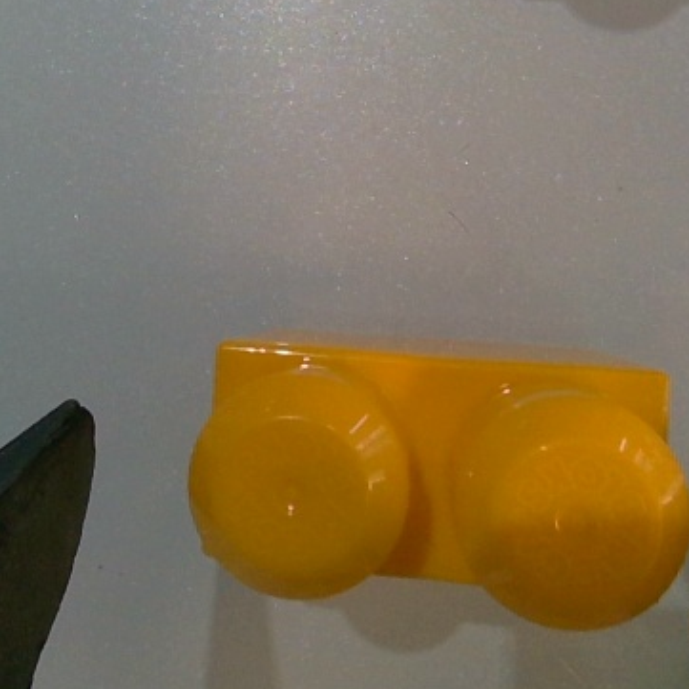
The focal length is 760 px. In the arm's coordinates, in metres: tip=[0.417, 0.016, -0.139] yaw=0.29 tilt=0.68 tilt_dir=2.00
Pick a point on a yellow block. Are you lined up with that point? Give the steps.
Yellow block: at (438, 497)
Spot straight below the gripper: (398, 434)
Offset right in the picture: about 0.005 m
Offset up in the picture: about -0.008 m
Picture right, in the arm's axes = (cos(yaw), sin(yaw)) = (cos(0.29), sin(0.29)) = (0.958, 0.286)
Picture up, in the arm's axes = (-sin(yaw), cos(yaw)) = (-0.286, 0.958)
Move = offset right * picture right + offset up * picture up = 0.005 * (0.958, 0.286) + (-0.008) * (-0.286, 0.958) = (0.007, -0.006) m
Target = tip + move = (0.417, 0.016) + (0.007, -0.006) = (0.424, 0.010) m
Length of the move = sqrt(0.007^2 + (-0.006)^2) = 0.009 m
Lined up (within 0.02 m)? 0.009 < 0.02, so yes
